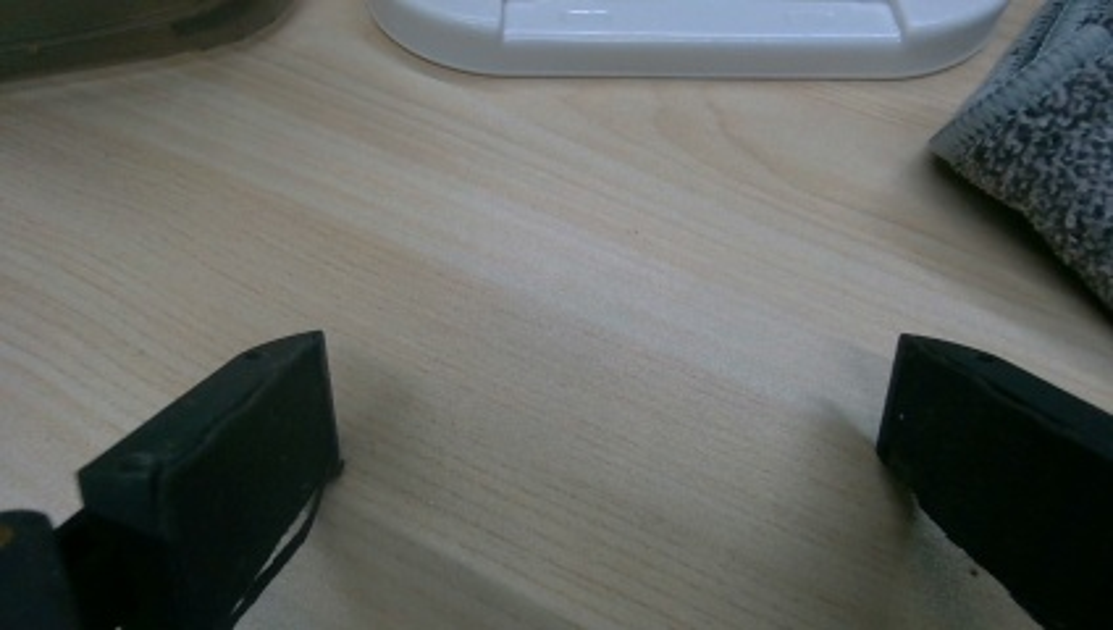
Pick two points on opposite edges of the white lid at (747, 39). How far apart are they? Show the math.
Physical size ≈ 14.3 cm
Edge pixels: (395, 39), (985, 39)
Size in the image = 985 - 395 = 590 px
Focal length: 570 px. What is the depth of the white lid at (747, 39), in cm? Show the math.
Distance = focal length * physical size / size in the image = 570 * 14.3 / 590 = 13.8 cm
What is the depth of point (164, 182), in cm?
12.5
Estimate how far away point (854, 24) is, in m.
0.133
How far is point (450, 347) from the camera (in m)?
0.107
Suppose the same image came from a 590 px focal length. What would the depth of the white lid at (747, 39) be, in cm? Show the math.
Distance = focal length * physical size / size in the image = 590 * 14.3 / 590 = 14.3 cm
